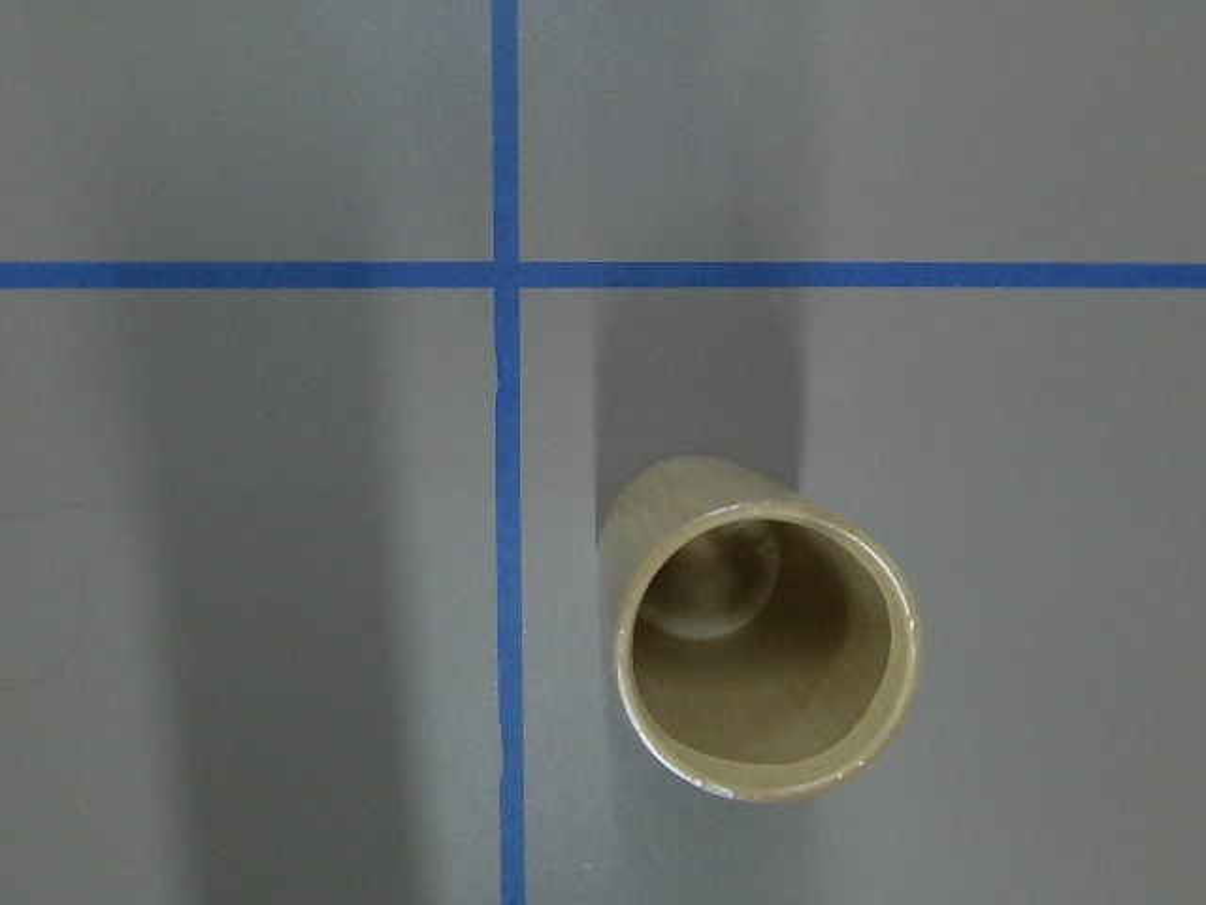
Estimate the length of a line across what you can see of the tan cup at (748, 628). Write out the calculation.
Real size ≈ 8.0 cm
Endpoints: (677, 773), (810, 506)
Size in pixels = √((810 − 677)² + (773 − 506)²) = 298 px
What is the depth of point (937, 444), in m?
0.351
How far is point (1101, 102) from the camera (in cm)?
34.2
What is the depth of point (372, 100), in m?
0.329
